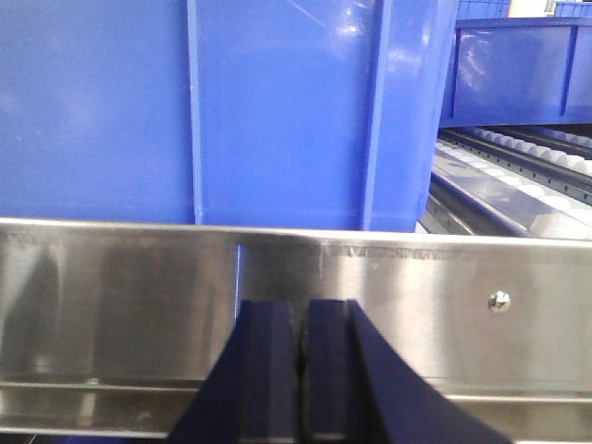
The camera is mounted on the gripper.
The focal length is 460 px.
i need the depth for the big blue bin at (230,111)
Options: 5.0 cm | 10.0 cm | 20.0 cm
20.0 cm
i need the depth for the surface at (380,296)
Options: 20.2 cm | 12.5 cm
20.2 cm
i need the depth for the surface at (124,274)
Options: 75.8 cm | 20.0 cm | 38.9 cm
20.0 cm
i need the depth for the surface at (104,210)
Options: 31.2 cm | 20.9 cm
20.9 cm
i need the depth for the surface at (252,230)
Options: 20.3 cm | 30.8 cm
20.3 cm
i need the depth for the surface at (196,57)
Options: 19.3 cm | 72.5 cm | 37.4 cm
19.3 cm
